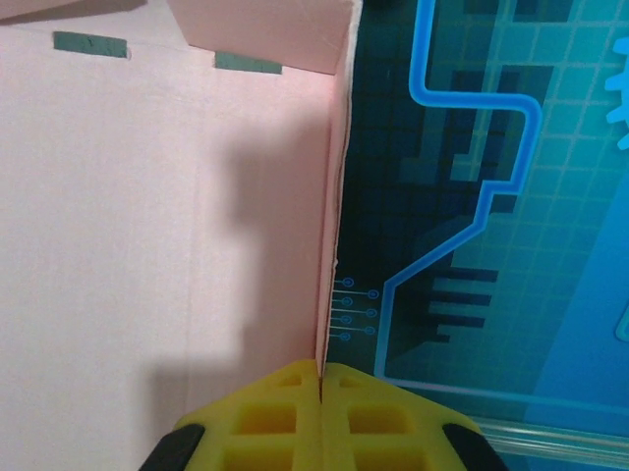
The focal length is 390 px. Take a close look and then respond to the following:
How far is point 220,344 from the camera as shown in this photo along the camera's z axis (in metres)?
0.11

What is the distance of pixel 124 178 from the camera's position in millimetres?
106

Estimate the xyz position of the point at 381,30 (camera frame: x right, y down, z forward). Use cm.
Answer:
(7.1, -22.7, 41.4)

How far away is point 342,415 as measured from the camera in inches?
2.66

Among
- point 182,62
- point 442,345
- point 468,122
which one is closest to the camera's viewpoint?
point 182,62

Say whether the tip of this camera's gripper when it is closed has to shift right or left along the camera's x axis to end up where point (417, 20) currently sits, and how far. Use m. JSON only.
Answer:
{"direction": "right", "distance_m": 0.106}

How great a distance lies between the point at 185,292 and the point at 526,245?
1.671ft

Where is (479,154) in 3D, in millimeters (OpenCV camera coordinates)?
(197, -103, 462)

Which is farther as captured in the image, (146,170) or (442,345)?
(442,345)

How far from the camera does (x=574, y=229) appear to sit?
0.49 m

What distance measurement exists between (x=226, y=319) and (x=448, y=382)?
637 mm

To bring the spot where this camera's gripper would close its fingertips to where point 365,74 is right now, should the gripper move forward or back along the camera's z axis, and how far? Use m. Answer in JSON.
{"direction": "forward", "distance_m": 0.346}

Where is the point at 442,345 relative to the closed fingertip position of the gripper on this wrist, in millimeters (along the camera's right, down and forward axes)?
(202, 137, 523)

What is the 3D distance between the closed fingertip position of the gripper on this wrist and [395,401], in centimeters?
2.6

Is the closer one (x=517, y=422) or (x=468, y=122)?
(x=468, y=122)

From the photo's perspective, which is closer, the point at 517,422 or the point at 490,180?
the point at 490,180

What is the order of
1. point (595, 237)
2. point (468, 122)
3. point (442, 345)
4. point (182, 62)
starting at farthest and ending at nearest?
point (442, 345) → point (595, 237) → point (468, 122) → point (182, 62)

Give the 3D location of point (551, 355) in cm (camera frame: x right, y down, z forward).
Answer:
(36.4, 17.9, 58.7)

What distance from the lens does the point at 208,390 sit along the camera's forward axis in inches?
4.51

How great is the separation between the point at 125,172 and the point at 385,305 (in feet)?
1.74

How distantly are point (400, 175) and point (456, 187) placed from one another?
73mm

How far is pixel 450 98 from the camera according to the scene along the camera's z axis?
437 millimetres

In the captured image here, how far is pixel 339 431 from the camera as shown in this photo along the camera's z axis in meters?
0.06

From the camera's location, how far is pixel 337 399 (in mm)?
72

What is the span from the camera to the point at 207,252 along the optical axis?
0.355 feet

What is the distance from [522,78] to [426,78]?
0.10 meters

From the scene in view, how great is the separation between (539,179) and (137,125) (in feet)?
1.59
